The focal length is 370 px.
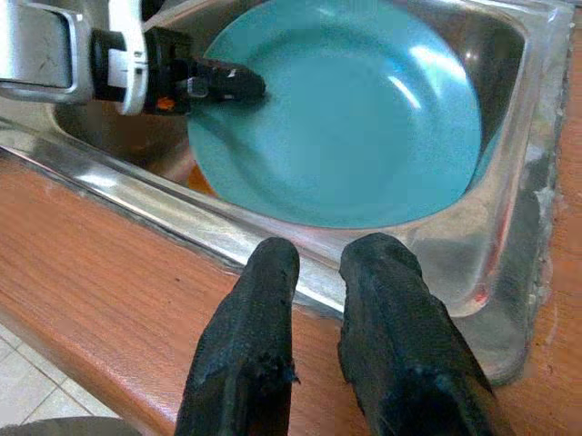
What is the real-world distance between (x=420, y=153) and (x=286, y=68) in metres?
0.14

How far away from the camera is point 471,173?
0.26 metres

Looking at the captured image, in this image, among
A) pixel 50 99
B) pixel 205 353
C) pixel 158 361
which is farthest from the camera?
pixel 50 99

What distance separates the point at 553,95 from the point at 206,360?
0.990 ft

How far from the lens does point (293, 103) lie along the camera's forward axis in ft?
1.00

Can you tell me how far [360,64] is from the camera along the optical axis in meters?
0.32

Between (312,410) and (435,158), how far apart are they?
21.1 centimetres

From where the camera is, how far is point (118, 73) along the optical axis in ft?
0.81

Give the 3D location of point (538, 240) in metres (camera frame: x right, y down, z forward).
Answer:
(0.110, 0.012, 0.161)

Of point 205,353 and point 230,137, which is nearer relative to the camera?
point 205,353

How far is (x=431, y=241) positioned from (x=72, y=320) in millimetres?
162

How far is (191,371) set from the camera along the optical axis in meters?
0.06

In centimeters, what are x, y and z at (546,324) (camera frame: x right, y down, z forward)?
(9.9, 4.3, 14.1)

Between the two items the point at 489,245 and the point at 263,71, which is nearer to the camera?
the point at 489,245

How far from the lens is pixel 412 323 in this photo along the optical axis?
0.211 feet

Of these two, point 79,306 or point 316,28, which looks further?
point 316,28

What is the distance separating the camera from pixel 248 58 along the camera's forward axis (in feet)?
1.00

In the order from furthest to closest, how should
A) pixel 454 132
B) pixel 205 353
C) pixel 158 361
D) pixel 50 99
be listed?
1. pixel 454 132
2. pixel 50 99
3. pixel 158 361
4. pixel 205 353

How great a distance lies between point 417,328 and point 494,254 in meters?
0.11

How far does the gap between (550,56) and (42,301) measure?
38.9 centimetres

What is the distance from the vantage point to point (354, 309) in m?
0.09

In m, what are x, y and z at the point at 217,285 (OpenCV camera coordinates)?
(-0.033, 0.033, 0.166)

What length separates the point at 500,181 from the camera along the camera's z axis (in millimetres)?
190
